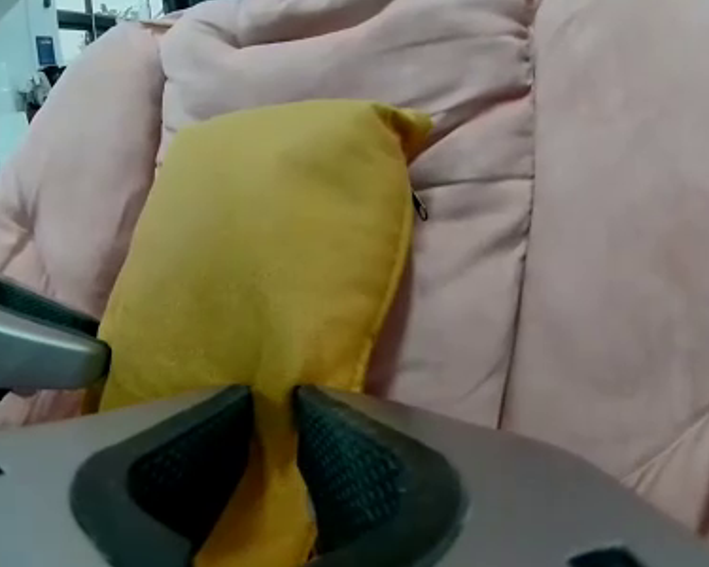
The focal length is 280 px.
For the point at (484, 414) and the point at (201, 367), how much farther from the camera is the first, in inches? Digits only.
2.2
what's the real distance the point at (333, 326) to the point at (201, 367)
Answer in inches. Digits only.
2.4
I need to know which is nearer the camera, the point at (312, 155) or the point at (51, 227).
point at (312, 155)
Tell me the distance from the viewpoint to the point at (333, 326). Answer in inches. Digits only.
4.8
